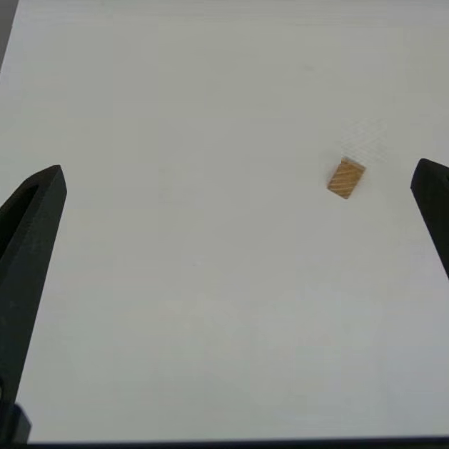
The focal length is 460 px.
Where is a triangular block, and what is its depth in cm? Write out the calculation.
Pixel: (345, 177)
Opposite edges: (336, 193), (355, 162)
Apparent size = sqrt((355 - 336)^2 + (193 - 162)^2) = 36 px
Physical size: about 3.8 cm
Distance = focal length * physical size / apparent size = 460 * 3.8 / 36 = 48.6 cm
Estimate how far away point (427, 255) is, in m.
0.460
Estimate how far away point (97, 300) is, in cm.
42.4
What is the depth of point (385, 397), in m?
0.398
